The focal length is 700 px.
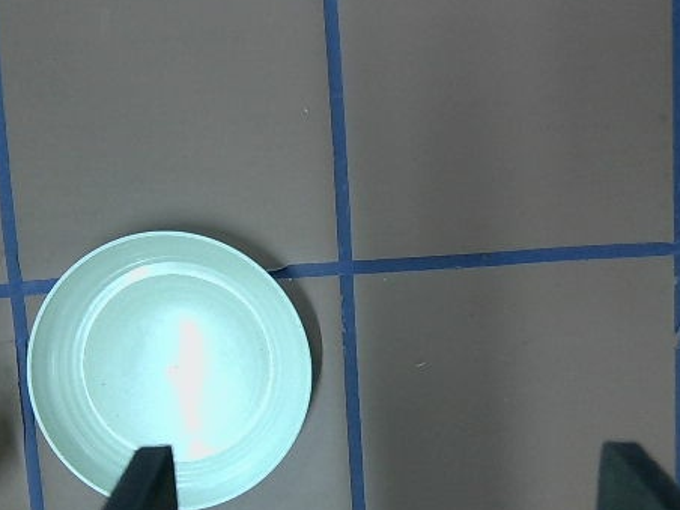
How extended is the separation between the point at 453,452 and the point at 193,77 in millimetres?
329

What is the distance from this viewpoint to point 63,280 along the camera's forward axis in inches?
19.05

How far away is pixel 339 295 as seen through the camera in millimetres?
509

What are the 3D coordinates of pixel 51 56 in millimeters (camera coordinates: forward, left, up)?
(501, 203, 140)

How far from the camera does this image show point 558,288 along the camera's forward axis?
507 mm

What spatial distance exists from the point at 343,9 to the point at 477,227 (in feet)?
0.588

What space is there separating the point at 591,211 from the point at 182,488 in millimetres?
355

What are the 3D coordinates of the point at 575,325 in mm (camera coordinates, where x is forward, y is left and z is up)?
(508, -170, -51)

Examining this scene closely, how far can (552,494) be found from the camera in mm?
515

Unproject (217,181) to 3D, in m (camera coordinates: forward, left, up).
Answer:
(0.505, 0.088, 0.052)

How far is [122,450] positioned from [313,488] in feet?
0.468

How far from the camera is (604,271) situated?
506 millimetres

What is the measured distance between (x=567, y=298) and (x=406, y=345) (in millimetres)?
121

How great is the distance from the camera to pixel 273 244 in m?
0.507

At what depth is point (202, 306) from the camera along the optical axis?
0.503 metres

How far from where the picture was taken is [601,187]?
50.3 centimetres

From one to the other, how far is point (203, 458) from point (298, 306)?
131 millimetres

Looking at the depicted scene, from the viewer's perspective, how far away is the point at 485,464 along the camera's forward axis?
1.686ft
